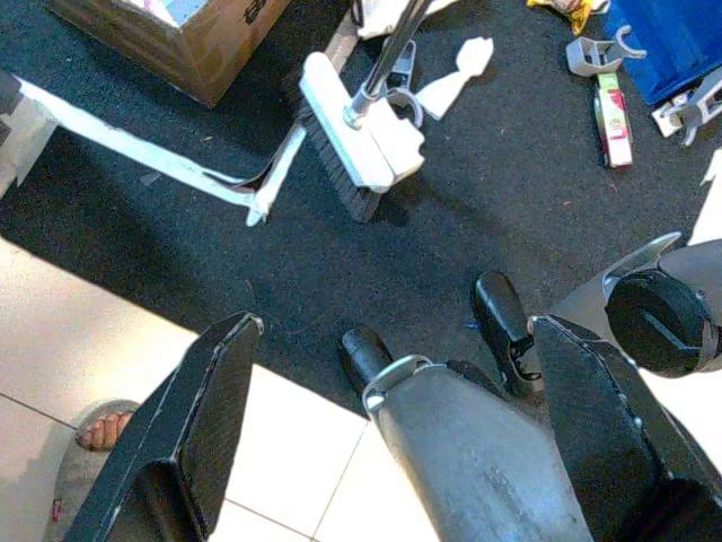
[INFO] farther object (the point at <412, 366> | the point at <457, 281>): point at <457, 281>
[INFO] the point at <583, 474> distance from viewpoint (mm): 84
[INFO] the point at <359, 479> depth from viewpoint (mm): 633
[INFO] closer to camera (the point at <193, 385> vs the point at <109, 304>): point at <193, 385>
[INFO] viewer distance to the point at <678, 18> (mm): 746
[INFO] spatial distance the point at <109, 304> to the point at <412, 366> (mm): 463
